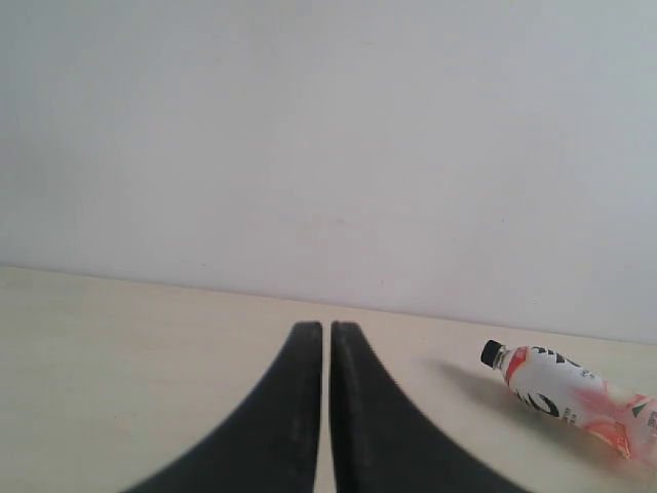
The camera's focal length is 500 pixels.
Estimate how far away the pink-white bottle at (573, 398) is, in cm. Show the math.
Actual size ≈ 5.9 cm
Opposite edges: (564, 420), (587, 369)
Size in the image = √((587 - 564)² + (420 - 369)²) = 56 px
Distance = focal length × actual size / size in the image = 500 × 5.9 / 56 = 52.7 cm
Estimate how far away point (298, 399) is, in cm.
8.2
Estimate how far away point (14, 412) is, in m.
0.413
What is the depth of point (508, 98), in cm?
65.1
